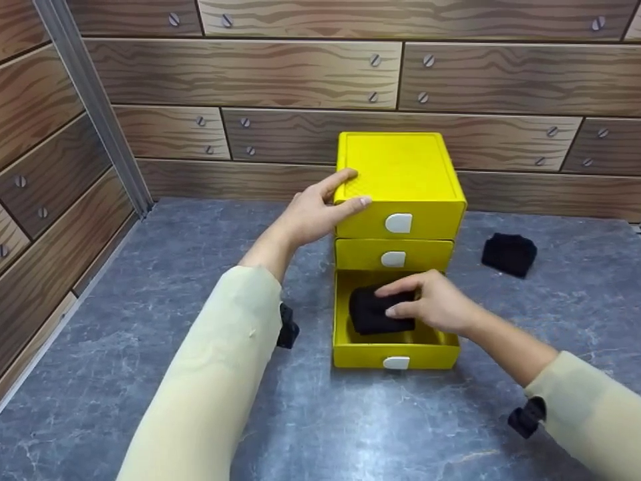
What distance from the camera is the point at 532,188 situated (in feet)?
2.53

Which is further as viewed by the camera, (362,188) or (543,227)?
(543,227)

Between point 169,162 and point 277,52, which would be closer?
point 277,52

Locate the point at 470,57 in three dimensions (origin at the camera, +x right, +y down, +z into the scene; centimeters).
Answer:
(26.1, -31.8, 61.3)

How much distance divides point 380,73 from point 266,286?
1.529 feet

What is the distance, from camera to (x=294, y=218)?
0.47 meters

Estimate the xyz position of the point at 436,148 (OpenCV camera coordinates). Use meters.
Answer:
(0.194, -0.155, 0.595)

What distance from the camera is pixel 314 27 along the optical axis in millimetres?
612

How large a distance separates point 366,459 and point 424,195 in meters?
0.36

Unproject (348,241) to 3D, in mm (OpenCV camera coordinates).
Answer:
(44, 2, 567)

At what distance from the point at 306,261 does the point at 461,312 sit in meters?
0.35

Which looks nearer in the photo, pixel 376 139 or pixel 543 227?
pixel 376 139

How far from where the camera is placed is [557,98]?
25.15 inches

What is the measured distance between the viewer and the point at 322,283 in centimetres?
68.9

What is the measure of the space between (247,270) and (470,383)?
1.253 feet

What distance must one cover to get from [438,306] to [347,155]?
283 millimetres

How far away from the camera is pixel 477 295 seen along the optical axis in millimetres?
661

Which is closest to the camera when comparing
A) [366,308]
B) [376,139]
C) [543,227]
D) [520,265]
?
[366,308]

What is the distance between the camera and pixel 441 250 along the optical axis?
1.848 feet

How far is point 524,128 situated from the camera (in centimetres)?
68.7

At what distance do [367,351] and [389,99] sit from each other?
457mm

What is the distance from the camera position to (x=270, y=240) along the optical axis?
0.44 meters

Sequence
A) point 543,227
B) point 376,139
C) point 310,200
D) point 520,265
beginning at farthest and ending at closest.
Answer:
point 543,227
point 520,265
point 376,139
point 310,200
